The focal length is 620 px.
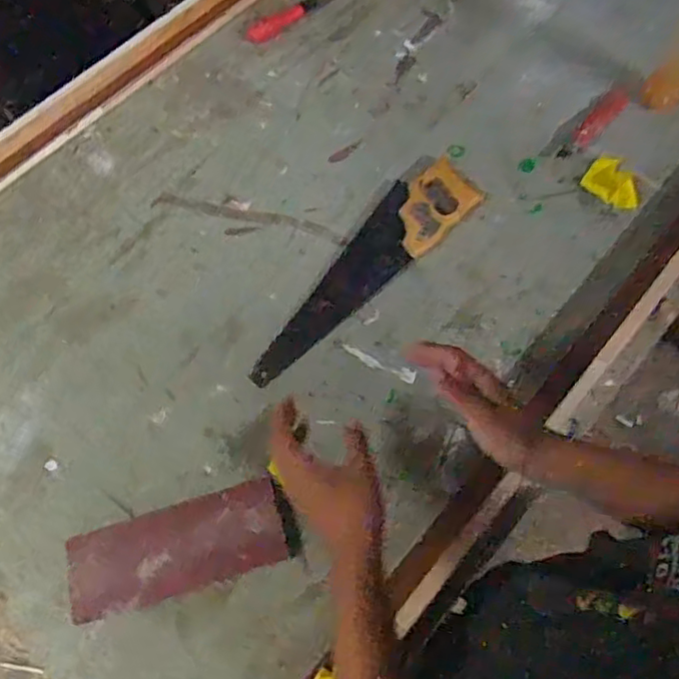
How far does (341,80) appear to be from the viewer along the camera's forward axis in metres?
1.01

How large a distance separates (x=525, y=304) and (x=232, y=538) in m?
0.47

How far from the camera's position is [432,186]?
87.9 centimetres

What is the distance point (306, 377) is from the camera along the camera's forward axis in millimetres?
776

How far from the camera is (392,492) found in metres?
0.70

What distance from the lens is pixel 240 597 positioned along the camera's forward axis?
2.190 feet

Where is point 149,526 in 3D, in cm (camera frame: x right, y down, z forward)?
(-21.0, 20.6, 68.0)

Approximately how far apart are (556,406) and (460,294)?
19.0 centimetres

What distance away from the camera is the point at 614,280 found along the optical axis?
2.651 feet

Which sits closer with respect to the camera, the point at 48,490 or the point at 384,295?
the point at 48,490

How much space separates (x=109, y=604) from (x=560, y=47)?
1.04 m

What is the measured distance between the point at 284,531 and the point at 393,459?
14.8 centimetres

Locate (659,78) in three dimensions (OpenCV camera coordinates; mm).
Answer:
(469, -382, 901)

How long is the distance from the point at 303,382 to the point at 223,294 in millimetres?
172

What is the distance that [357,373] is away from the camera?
0.78m

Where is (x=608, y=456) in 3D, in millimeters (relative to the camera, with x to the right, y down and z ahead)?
(227, 98, 519)

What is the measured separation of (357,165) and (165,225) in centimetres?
30.0

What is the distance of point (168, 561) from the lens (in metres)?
0.67

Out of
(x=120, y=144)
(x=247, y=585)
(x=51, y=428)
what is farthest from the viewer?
(x=120, y=144)

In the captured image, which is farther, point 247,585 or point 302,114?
point 302,114

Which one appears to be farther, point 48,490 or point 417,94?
point 417,94

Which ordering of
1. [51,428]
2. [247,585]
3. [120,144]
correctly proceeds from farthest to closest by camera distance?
[120,144] → [51,428] → [247,585]

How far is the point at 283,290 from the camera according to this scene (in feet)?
2.74
